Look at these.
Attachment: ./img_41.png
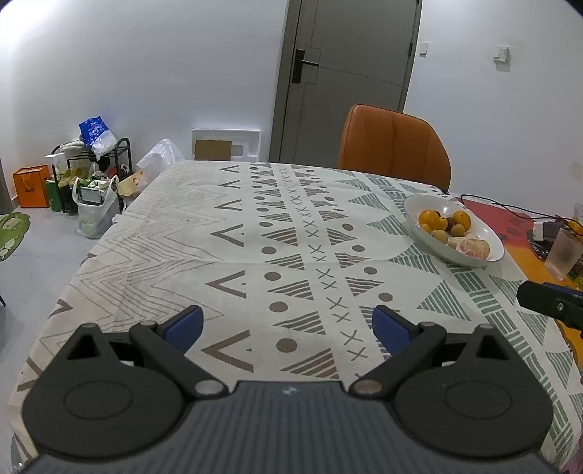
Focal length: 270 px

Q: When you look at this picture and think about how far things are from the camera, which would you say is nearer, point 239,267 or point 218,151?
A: point 239,267
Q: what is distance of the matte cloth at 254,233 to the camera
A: 0.356 m
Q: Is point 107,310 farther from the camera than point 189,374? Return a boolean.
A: true
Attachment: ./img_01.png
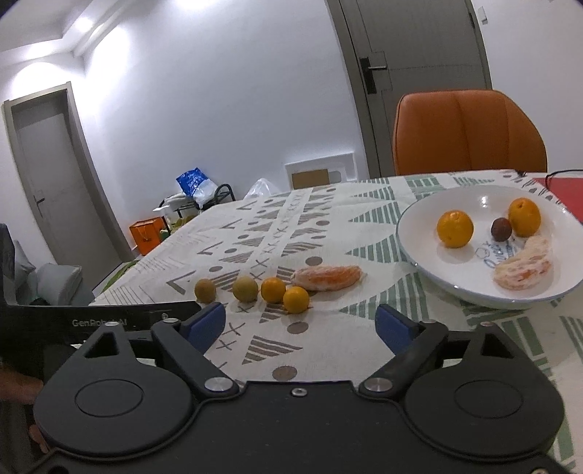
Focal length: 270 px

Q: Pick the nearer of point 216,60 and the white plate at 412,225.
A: the white plate at 412,225
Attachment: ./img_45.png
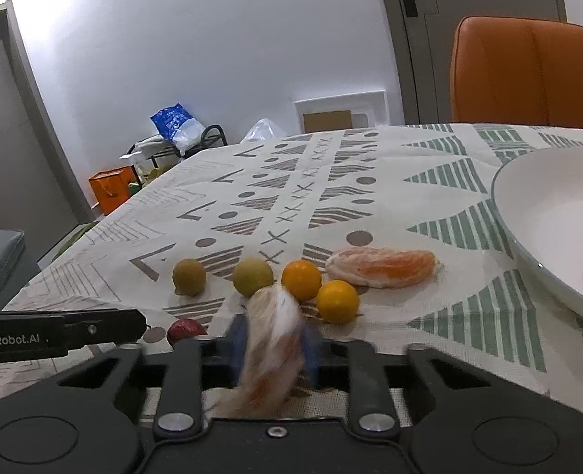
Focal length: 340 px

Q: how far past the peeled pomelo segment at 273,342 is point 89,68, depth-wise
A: 1.730 m
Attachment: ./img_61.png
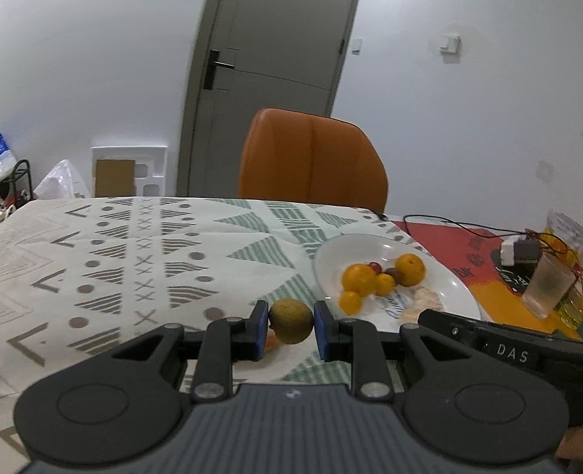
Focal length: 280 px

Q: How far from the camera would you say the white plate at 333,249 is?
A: 0.333 m
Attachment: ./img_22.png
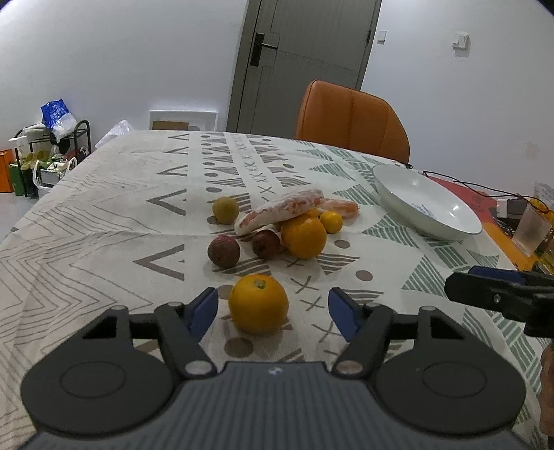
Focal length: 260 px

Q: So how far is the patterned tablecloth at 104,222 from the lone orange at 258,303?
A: 0.179 m
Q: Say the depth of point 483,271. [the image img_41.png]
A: 0.366 m
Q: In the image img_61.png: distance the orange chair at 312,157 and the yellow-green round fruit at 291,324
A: 0.722 m
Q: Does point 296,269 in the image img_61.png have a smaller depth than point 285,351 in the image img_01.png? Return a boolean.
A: false
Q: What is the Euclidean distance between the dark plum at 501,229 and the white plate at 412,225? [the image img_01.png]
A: 0.102 m
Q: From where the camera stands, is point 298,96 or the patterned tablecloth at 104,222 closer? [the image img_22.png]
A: the patterned tablecloth at 104,222
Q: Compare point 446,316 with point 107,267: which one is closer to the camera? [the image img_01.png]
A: point 446,316
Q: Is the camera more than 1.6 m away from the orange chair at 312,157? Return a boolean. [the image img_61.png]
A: false
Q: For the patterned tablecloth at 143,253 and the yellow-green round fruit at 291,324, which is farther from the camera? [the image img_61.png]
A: the patterned tablecloth
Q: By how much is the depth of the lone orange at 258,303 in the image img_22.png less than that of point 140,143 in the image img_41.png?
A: 1.434 m
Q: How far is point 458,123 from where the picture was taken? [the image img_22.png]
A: 0.866 m
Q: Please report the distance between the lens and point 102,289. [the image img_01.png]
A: 2.029 m
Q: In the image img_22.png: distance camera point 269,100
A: 1.557 m
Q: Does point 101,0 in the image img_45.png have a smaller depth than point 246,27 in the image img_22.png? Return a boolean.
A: false
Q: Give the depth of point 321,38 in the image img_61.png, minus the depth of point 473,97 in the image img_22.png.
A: 0.648 m
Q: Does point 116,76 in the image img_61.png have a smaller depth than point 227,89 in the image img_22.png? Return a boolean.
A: true
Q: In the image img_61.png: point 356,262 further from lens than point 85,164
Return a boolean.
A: false
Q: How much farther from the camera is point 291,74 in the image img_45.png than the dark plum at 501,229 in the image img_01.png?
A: 1.356 m
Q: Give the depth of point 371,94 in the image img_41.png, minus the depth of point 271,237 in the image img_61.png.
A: 1.187 m
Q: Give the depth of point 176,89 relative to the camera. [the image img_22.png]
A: 1.384 m
